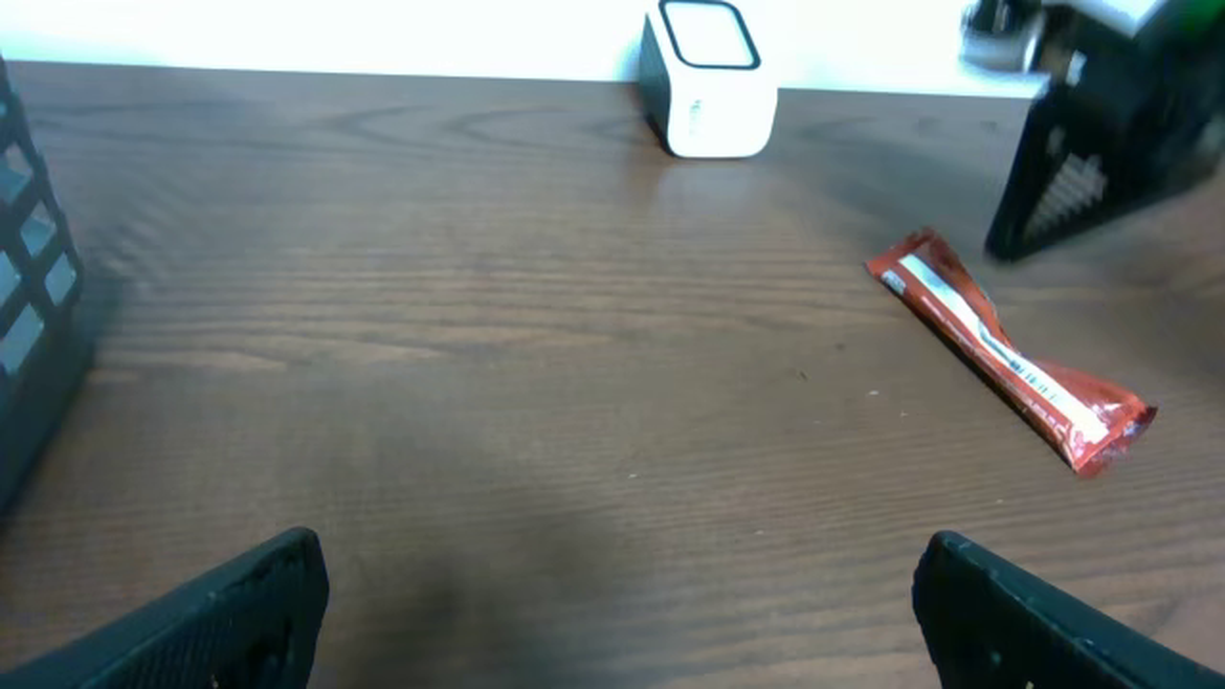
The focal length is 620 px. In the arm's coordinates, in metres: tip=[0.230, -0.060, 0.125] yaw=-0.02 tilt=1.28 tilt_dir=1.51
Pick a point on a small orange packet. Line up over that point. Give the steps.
Small orange packet: at (1082, 412)
Spot straight below the gripper: below the image
Gap right in the image: about 0.261 m
Gap up in the image: about 0.164 m
Image right, in the arm's axes = (cos(yaw), sin(yaw)) = (cos(-0.02), sin(-0.02)) = (1.000, -0.020)
Image up, in the arm's axes = (-sin(yaw), cos(yaw)) = (0.020, 1.000)
Move = gap right * image right + gap up * image up = 0.261 * (1.000, -0.020) + 0.164 * (0.020, 1.000) = (0.264, 0.159) m
New position = tip + move = (0.230, -0.060) + (0.264, 0.159) = (0.494, 0.099) m
Distance to move = sqrt(0.264^2 + 0.159^2) = 0.308 m
Lined up to begin with (within 0.02 m)? 0.308 >= 0.02, so no
